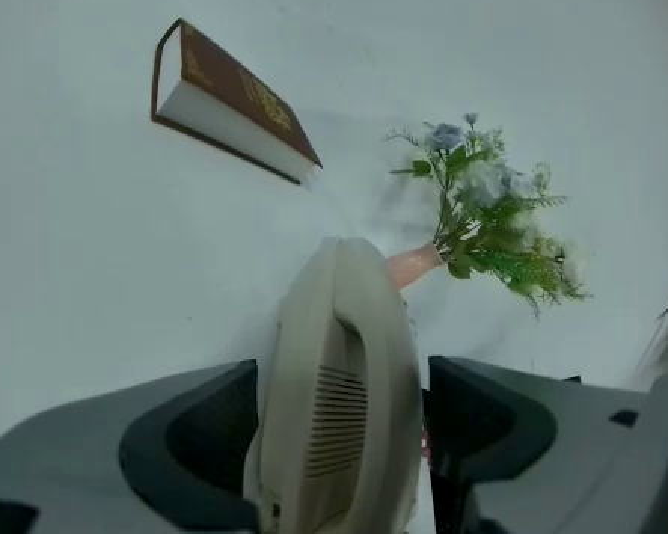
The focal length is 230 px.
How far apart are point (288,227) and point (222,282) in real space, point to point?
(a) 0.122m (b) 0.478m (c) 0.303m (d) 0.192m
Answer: (a) 0.122m
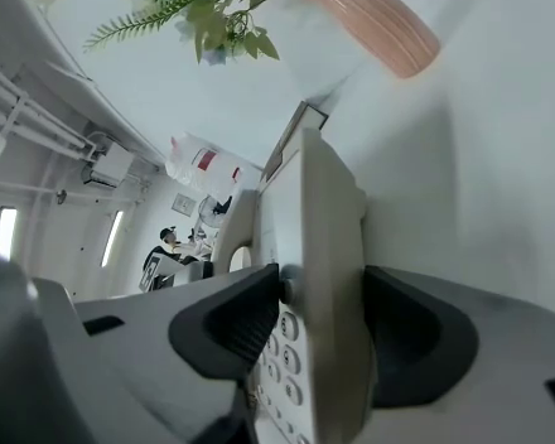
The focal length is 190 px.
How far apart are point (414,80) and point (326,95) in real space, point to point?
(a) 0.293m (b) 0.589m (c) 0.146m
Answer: (a) 0.293m
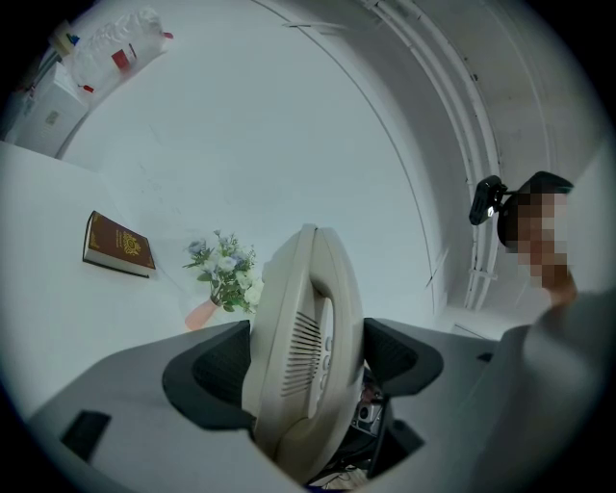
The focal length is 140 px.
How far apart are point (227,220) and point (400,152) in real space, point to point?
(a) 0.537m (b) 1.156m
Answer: (b) 1.156m
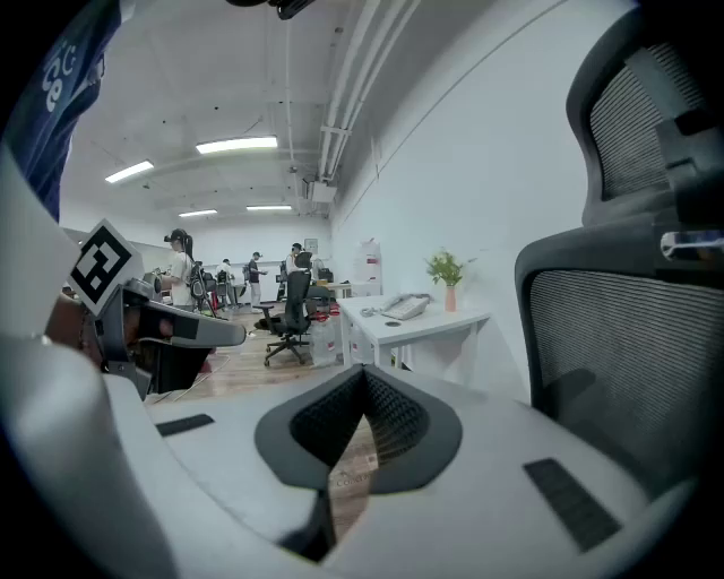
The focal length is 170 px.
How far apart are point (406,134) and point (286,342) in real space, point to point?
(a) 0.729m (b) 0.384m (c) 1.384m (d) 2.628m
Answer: (d) 2.628m
